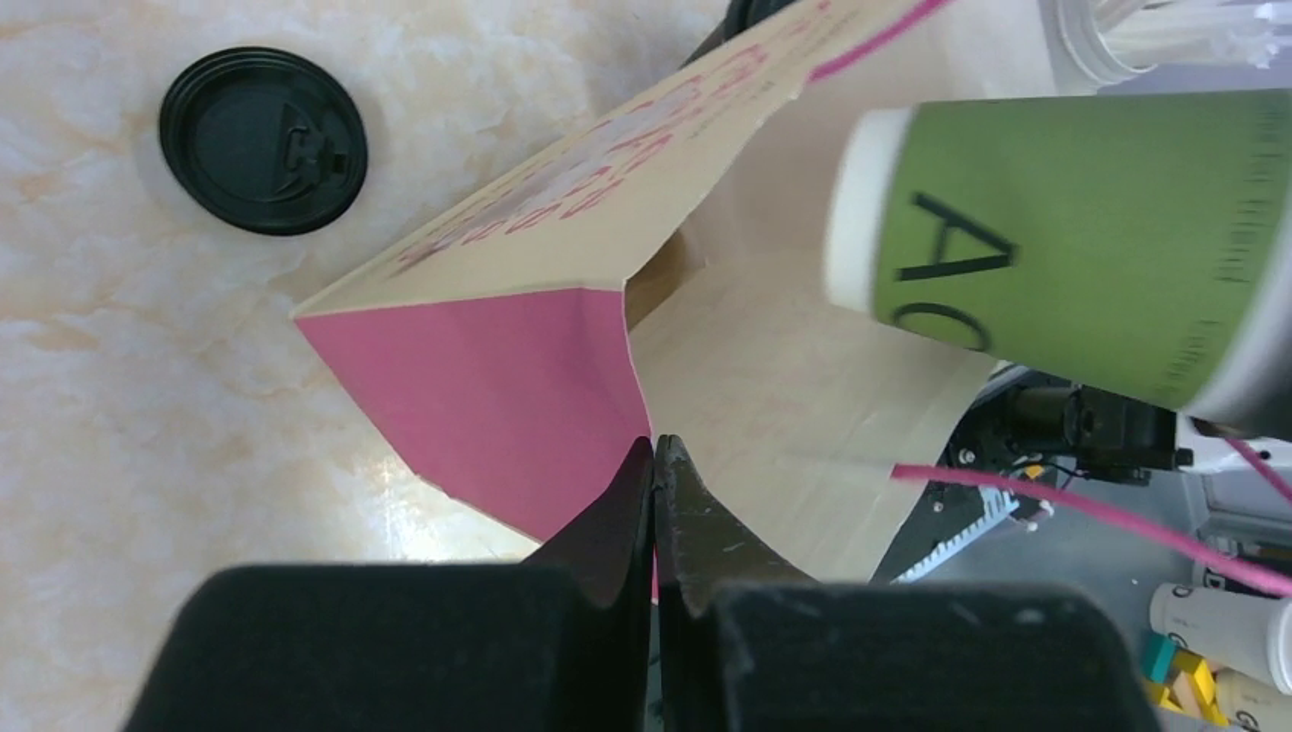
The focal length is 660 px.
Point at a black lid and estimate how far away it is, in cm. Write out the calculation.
Position in the image: (262, 125)
Endpoints: (201, 204), (330, 74)
Apparent span = sqrt((330 - 201)^2 + (204 - 74)^2) = 183 px
Real span ≈ 9.2 cm
Depth = focal length * real span / apparent span = 660 * 9.2 / 183 = 33.2 cm
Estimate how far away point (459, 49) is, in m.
0.402
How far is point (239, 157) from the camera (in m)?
0.334
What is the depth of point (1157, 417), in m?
0.489
